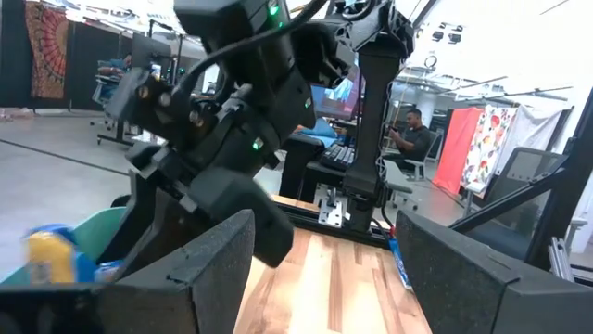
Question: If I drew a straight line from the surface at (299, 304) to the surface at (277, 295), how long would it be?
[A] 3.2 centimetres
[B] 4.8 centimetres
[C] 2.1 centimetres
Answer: [A]

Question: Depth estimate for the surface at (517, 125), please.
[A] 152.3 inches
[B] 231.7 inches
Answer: [A]

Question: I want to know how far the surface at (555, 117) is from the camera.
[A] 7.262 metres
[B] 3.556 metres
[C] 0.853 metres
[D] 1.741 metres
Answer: [B]

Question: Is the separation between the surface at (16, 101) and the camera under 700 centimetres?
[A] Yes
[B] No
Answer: [A]

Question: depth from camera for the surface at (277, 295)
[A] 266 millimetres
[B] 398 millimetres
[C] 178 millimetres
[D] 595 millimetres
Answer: [B]

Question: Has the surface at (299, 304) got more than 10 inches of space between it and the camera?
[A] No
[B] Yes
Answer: [B]

